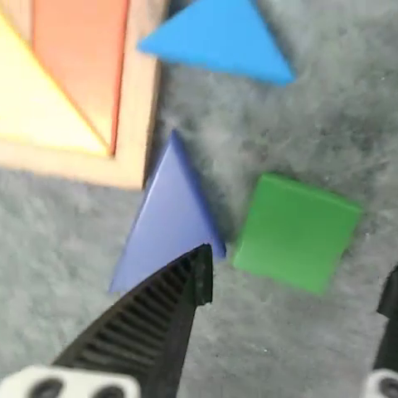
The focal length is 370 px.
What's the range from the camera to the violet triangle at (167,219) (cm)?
13.0 centimetres.
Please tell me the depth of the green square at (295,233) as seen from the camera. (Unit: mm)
130 millimetres.
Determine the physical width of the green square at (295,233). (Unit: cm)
3.6 centimetres.
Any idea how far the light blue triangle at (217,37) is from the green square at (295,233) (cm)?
6.8 centimetres.
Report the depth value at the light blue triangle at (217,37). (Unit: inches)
4.4 inches.
